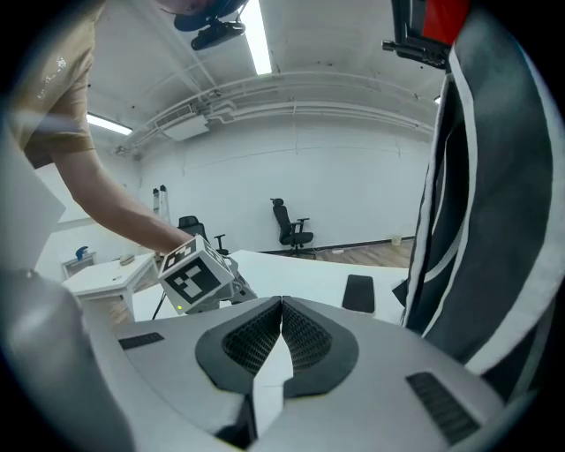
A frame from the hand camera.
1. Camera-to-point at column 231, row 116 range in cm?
206 cm
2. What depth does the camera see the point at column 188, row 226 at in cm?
197 cm
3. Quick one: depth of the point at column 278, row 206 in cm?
250 cm
